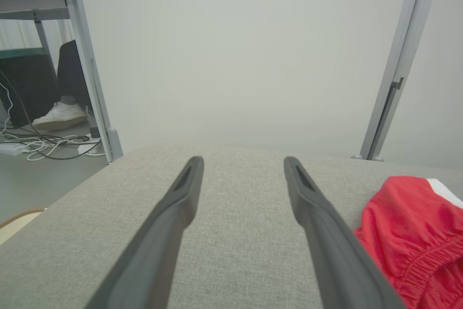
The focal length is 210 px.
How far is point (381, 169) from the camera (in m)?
0.40
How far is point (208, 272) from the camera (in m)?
0.20
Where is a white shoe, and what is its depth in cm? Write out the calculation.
Pixel: (66, 115)
Endpoints: (54, 106), (63, 129)
Size in pixels = sqrt((63 - 54)**2 + (129 - 106)**2) = 25 px
Real size ~ 15.9 cm
Distance = focal length * real size / size in pixels = 210 * 15.9 / 25 = 133.6 cm
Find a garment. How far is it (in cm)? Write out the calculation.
Pixel: (72, 85)
Endpoints: (62, 45), (76, 102)
Size in pixels = sqrt((76 - 62)**2 + (102 - 45)**2) = 59 px
Real size ~ 36.0 cm
Distance = focal length * real size / size in pixels = 210 * 36.0 / 59 = 128.1 cm
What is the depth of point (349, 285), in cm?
5.2
